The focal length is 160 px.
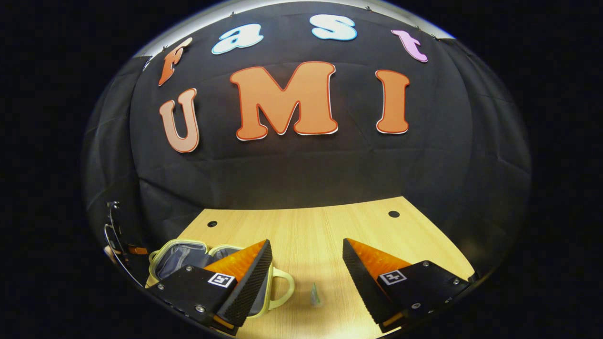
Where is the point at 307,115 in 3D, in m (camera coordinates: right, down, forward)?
(0.020, -0.200, 0.484)

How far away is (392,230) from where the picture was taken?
1.589 ft

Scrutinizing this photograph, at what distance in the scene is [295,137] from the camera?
52.6cm

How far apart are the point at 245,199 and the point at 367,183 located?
54.9 cm

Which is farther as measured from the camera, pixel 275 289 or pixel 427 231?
pixel 427 231

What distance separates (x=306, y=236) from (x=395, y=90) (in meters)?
0.70

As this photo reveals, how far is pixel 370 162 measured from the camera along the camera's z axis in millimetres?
580

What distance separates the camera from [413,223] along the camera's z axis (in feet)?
1.63

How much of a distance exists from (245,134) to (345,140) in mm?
349

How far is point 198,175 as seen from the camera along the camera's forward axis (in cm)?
61.1

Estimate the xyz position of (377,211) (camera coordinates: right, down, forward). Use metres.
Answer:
(0.342, 0.202, 0.623)

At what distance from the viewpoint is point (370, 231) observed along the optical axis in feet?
1.65

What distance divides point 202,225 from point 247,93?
0.66 metres

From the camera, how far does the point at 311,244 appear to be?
1.557ft

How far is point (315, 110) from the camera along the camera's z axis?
0.48 metres

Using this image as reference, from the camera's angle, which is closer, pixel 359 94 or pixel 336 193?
pixel 359 94

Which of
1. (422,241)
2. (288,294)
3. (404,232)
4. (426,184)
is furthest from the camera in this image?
(426,184)

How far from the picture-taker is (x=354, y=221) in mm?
576

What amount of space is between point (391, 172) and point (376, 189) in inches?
4.38

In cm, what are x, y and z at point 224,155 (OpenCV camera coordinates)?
(-29.8, -6.7, 56.2)

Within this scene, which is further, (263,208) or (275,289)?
(263,208)

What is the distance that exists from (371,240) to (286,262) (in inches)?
11.96

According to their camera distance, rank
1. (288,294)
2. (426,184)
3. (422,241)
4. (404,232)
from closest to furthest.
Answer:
1. (288,294)
2. (422,241)
3. (404,232)
4. (426,184)
